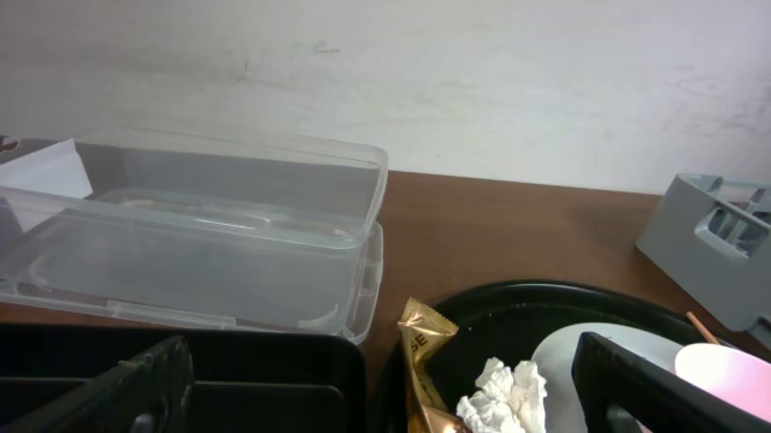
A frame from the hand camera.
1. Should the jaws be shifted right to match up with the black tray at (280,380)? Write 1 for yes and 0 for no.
0
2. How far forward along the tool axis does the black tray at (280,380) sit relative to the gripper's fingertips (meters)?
~0.123 meters
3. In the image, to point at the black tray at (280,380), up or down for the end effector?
Down
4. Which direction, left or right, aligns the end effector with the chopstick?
Right
